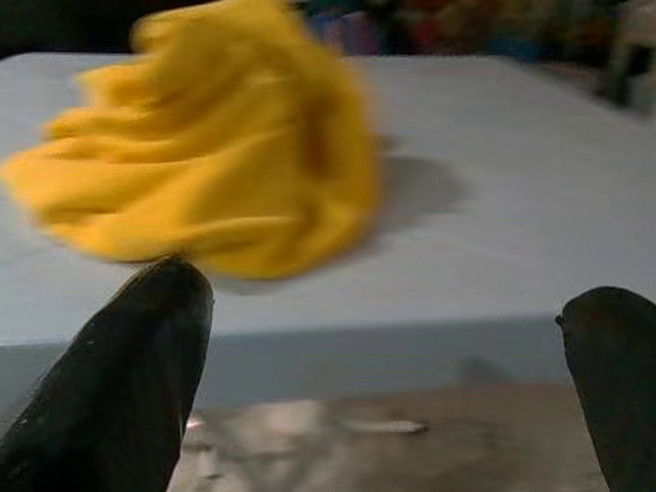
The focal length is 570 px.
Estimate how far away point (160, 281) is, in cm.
8.5
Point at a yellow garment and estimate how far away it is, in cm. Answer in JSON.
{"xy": [215, 160], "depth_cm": 25.9}
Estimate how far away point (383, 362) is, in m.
0.23
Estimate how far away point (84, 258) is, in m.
0.28
